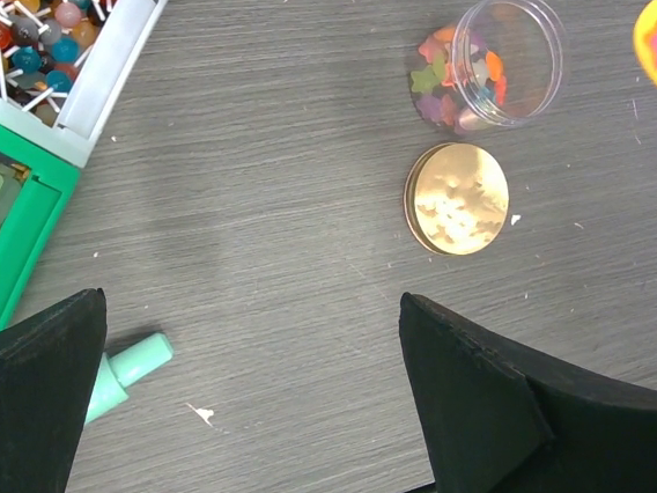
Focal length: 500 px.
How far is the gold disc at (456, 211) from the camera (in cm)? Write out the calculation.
Actual span ≈ 8.0 cm
Opposite edges: (456, 144), (456, 254)
Span in the image = 254 - 144 = 110 px
Depth = focal length * actual span / span in the image = 500 * 8.0 / 110 = 36.4 cm
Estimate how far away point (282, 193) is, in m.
0.342
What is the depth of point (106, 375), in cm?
28.8
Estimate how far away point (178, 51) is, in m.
0.319
